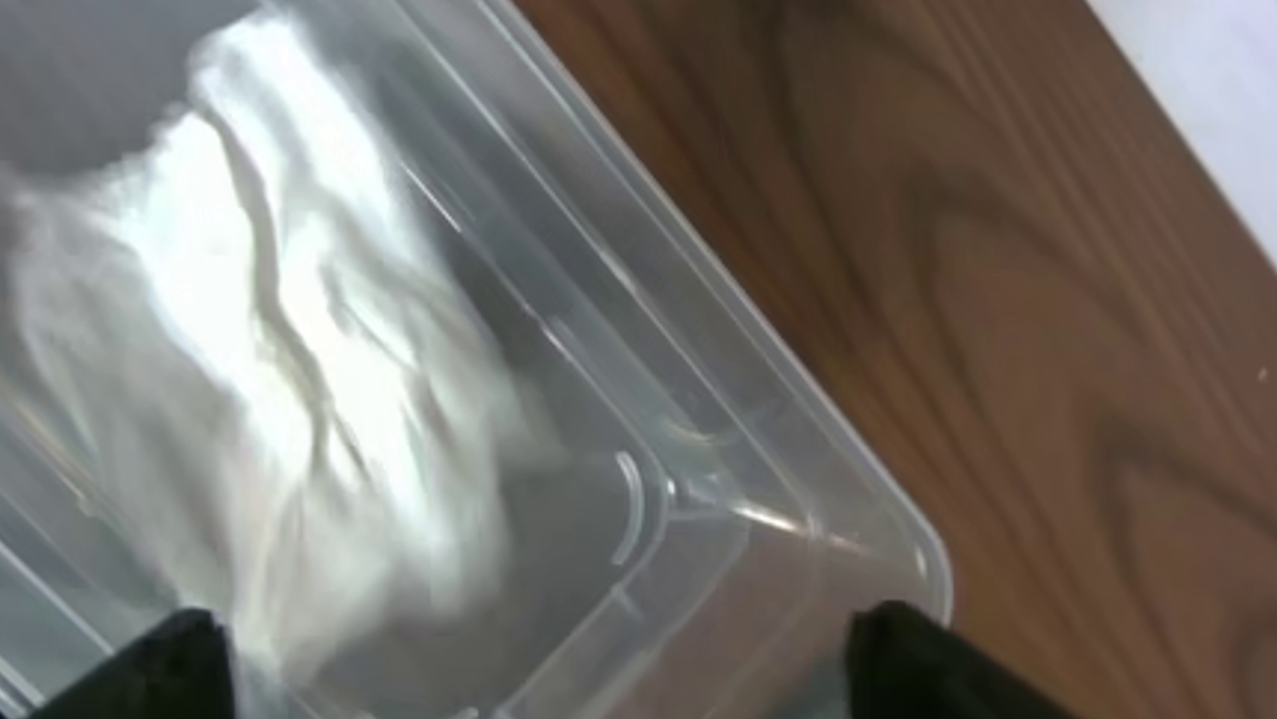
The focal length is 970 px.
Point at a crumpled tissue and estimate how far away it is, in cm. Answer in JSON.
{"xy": [274, 360], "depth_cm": 24.7}
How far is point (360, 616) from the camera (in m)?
0.252
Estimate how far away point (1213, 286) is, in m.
0.345
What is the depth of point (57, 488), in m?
0.234
